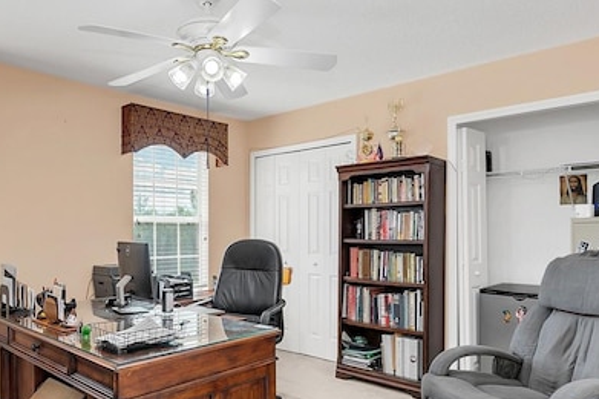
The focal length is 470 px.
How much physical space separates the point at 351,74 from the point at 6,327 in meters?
3.02

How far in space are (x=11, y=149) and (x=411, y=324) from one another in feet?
10.9

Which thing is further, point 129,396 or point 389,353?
point 389,353

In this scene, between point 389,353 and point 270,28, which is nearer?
point 270,28

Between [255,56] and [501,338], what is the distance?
279cm

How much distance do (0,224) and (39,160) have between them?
57 centimetres

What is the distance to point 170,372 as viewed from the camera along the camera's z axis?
5.94 feet

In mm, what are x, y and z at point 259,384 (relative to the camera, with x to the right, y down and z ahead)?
(-195, 885, 2220)

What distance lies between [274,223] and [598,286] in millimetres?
3071

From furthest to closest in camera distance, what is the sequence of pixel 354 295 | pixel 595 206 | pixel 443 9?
pixel 354 295 > pixel 595 206 > pixel 443 9

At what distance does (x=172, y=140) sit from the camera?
4.30 metres

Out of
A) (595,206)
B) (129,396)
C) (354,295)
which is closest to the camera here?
(129,396)

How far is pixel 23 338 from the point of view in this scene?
7.46ft

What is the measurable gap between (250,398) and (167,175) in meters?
2.77

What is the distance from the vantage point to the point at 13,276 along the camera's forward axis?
8.20ft

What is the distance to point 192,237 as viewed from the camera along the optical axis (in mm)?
4696

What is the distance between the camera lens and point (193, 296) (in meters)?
4.02

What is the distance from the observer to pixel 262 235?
521 centimetres

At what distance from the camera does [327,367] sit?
4374mm

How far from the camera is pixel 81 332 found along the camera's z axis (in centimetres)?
200

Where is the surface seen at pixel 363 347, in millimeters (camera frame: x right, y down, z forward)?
(525, 1259, 4085)

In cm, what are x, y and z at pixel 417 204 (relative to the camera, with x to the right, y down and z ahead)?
(90, 5, 393)

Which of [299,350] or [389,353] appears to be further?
[299,350]
